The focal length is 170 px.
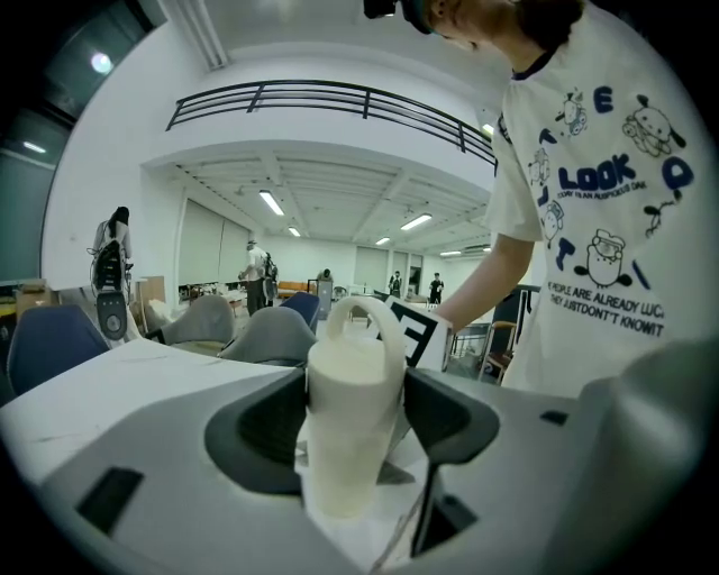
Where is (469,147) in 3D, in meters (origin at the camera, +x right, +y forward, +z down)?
(1.767, 1.907, -2.196)

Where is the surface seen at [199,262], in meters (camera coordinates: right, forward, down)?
(-3.551, 2.981, -0.560)

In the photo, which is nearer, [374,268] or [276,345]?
[276,345]

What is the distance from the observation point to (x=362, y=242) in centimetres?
571.4

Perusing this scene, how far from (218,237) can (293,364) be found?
452.0 cm

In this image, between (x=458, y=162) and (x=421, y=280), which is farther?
(x=421, y=280)

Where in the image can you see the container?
[349, 421]

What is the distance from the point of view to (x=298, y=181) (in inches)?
107.14

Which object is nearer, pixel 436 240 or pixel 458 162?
pixel 458 162

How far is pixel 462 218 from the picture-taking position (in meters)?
3.373

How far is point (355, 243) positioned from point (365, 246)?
0.367m

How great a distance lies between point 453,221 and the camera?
145.86 inches

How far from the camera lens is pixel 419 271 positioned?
5950mm

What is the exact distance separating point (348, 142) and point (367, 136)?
0.241m

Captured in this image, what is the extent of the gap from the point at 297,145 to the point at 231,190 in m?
2.559

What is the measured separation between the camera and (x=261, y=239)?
5139 mm

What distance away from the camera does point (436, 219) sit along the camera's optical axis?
4.009 meters

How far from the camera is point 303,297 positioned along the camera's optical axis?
116.1 centimetres
